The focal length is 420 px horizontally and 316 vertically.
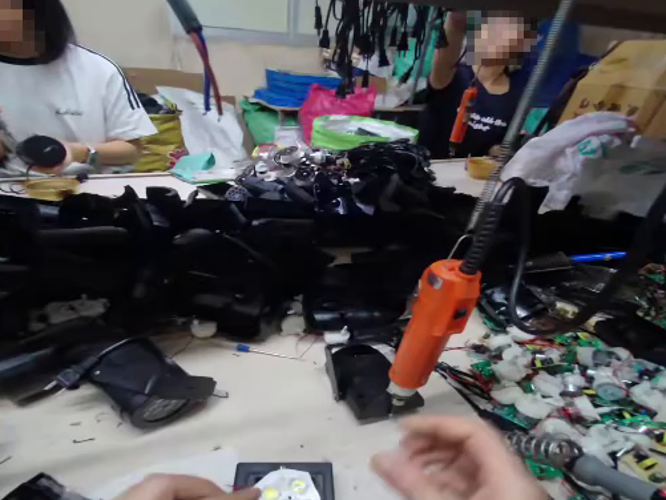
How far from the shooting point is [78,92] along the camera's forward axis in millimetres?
1085

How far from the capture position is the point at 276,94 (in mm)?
2813

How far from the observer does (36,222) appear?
64.9cm

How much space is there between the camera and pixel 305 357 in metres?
0.494

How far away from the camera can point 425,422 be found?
0.782 ft

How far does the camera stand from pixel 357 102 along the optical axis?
94.15 inches

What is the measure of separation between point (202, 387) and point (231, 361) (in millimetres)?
86

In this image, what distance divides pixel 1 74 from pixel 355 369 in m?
1.155

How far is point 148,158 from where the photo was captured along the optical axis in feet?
5.862

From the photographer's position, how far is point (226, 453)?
14.16 inches

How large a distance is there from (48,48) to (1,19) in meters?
0.115

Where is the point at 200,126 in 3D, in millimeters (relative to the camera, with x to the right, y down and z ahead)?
(-841, -1000, 2790)

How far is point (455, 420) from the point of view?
9.26 inches

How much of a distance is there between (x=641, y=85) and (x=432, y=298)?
59.34 inches

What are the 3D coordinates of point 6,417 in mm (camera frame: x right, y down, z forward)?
(-324, 221, 386)

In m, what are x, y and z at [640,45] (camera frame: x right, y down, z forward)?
(0.880, -0.763, 1.337)
